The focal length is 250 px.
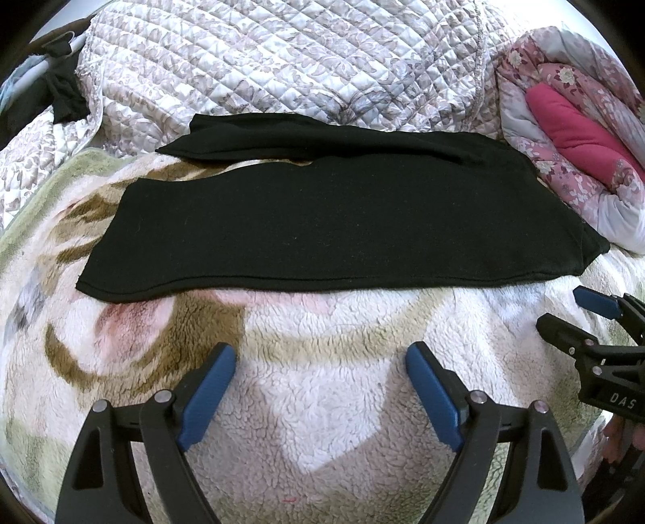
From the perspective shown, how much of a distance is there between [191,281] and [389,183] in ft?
0.61

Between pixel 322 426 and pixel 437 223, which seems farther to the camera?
pixel 437 223

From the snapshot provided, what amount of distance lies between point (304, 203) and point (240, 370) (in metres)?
0.14

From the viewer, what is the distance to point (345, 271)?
139 millimetres

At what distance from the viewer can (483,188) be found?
0.706 ft

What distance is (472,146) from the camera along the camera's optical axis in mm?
293

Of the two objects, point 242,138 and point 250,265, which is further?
point 242,138

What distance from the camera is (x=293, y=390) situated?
99 mm

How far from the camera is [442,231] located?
16.4 centimetres

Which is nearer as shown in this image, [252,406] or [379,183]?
[252,406]

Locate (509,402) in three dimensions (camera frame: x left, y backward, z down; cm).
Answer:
(-9.8, -8.6, 6.5)

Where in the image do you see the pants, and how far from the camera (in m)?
(322,225), 0.170 m

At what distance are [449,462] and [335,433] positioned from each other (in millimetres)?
54

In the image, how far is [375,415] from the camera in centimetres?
9.1

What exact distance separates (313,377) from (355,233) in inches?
3.87

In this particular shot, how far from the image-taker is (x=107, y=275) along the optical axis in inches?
5.49

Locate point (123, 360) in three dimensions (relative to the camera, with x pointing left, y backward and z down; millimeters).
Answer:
(116, -106, 50)

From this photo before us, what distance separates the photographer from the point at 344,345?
11.4 cm

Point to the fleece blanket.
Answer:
[322,403]
